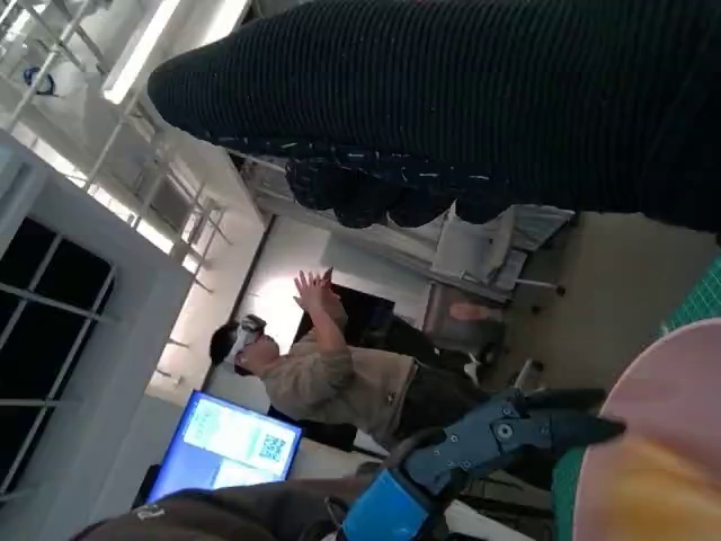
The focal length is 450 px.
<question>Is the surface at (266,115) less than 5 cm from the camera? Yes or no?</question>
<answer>no</answer>
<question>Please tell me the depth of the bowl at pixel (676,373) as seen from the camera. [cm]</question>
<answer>The depth is 26.4 cm.</answer>
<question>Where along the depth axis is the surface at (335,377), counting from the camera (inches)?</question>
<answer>That's 49.5 in.</answer>
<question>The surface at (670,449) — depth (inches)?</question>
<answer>It's 10.9 in away.</answer>
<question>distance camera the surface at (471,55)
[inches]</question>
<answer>Depth: 3.0 in.</answer>
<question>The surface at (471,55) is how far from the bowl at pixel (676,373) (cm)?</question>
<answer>Around 26.9 cm, point to point.</answer>
